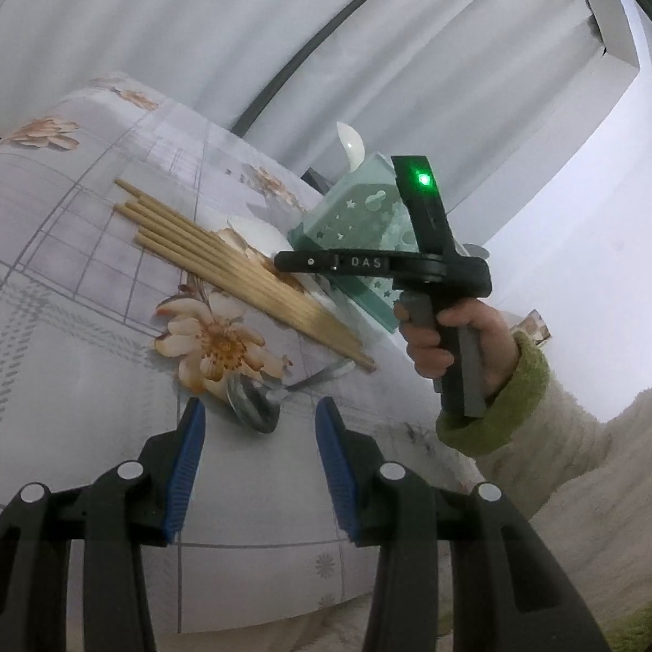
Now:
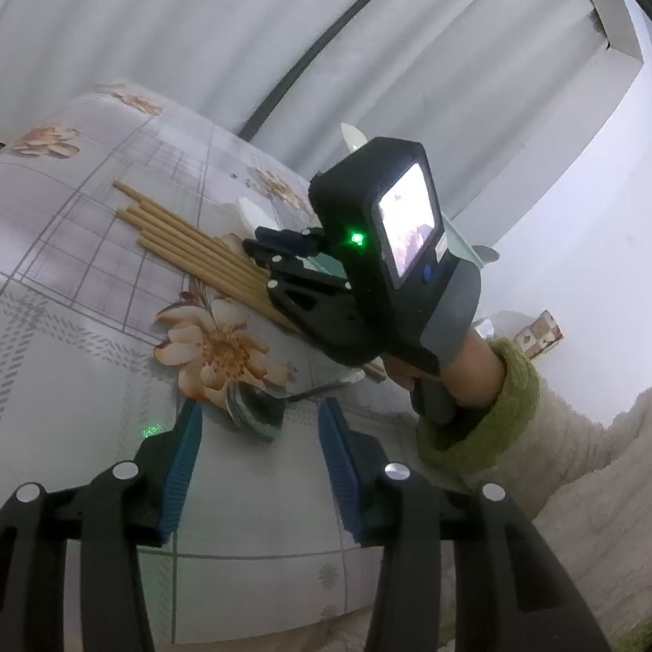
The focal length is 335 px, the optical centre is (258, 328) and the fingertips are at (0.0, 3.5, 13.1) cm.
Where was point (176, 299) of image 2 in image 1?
[174, 292]
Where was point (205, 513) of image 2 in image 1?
[207, 503]
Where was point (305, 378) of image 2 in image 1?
[299, 372]
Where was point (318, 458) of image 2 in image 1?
[314, 453]
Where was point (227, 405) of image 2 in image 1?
[227, 396]
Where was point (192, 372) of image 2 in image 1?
[191, 364]
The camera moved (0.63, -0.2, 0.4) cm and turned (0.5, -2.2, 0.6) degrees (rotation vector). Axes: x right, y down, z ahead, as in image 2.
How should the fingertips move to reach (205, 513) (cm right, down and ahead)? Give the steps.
Same point in image 1: (207, 503)
Lens distortion: large, but it has little effect on this depth
With the camera's turn undone = (207, 503) rotated by (-0.5, 2.2, -0.6) degrees = (222, 506)
Disparity in x = 222 − 205 = 17 px
Pixels from centre = 222 − 258 = -36 px
Depth = (focal length × move right − pixels from centre × move ahead) / disparity = (335 × 0.63 − (-36) × 0.4) / 17 = (211.05 − (-14.4)) / 17 = 225.45 / 17 = 13.3 cm
Right of the camera ≈ -2.4 cm
Down from the camera ≈ 8.3 cm
Offset = (right, down, depth) − fingertips = (-2.4, 8.3, 13.3) − (0.0, 3.5, 13.1) = (-2.4, 4.8, 0.2) cm
Would closing now pinch that exact spot? no
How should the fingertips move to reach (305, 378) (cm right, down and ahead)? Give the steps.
Same point in image 1: (299, 372)
Lens distortion: small
With the camera's turn undone = (299, 372) rotated by (-0.5, 2.2, -0.6) degrees = (313, 375)
Disparity in x = 313 − 305 = 8 px, too small to triangulate
Depth by eye ≈ 22.8 cm
Right of the camera = (x − centre x) × depth / focal length = (305 − 258) × 22.8 / 335 = 3.2 cm
Down from the camera = (y − centre y) × depth / focal length = (378 − 328) × 22.8 / 335 = 3.4 cm
Offset = (right, down, depth) − fingertips = (3.2, 3.4, 22.8) − (0.0, 3.5, 13.1) = (3.2, -0.1, 9.7) cm
Would closing now pinch that exact spot? no
